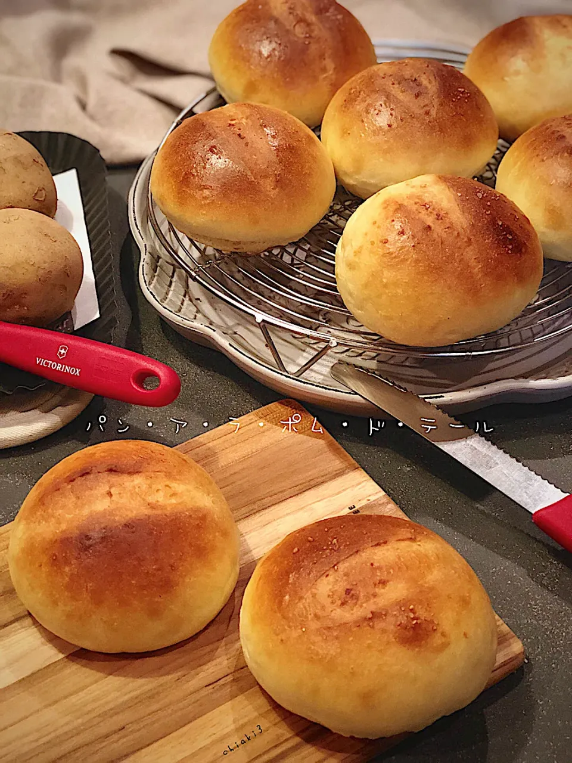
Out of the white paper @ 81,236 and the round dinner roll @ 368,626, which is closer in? the round dinner roll
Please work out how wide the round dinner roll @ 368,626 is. 9.1 cm
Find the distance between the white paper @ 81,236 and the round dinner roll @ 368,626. 28.2 cm
